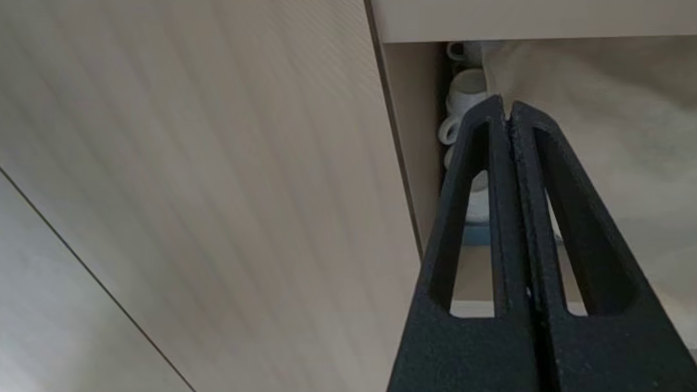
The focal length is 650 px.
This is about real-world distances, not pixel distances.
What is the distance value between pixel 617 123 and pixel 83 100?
21.32 inches

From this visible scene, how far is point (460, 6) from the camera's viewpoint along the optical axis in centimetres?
47.2

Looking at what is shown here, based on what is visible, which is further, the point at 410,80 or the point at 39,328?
the point at 39,328

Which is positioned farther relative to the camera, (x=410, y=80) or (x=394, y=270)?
(x=394, y=270)

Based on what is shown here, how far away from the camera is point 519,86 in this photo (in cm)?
73.6

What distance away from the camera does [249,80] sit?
0.554 m

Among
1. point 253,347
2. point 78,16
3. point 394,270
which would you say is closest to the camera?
point 78,16

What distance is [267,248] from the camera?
2.445ft

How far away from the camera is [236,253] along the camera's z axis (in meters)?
0.763

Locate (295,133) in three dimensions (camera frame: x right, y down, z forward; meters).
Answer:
(-0.045, -0.058, 0.594)

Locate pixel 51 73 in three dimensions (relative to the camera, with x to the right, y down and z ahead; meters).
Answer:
(-0.249, -0.107, 0.594)

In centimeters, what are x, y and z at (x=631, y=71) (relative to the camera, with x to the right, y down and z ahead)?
(32.8, -14.5, 70.8)

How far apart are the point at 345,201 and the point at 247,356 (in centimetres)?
40.4

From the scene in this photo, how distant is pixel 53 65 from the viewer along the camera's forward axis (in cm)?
58.7

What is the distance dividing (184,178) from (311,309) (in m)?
0.252

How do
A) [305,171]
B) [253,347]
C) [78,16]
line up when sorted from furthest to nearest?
[253,347], [305,171], [78,16]

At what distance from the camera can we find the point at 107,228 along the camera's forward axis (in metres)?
0.772

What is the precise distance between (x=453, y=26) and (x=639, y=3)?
139 mm

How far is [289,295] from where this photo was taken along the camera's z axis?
2.673 ft

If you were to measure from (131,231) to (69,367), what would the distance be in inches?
17.40

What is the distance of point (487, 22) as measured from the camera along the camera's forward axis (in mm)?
479

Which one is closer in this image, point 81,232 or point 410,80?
point 410,80

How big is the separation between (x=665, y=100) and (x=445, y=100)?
268mm
